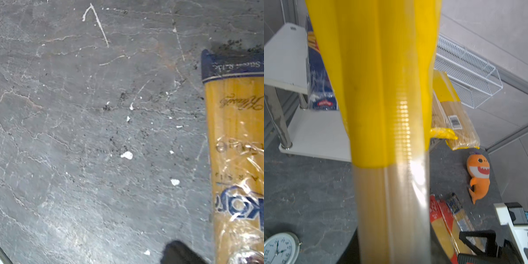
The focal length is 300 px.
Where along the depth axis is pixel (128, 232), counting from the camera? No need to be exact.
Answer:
Roughly 0.36 metres from the viewpoint.
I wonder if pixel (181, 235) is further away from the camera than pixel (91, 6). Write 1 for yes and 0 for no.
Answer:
0
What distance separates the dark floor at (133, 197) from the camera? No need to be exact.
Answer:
About 0.36 metres from the camera.
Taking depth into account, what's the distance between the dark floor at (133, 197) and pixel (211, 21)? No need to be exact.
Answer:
roughly 0.19 metres
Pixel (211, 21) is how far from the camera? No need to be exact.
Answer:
About 0.36 metres from the camera.
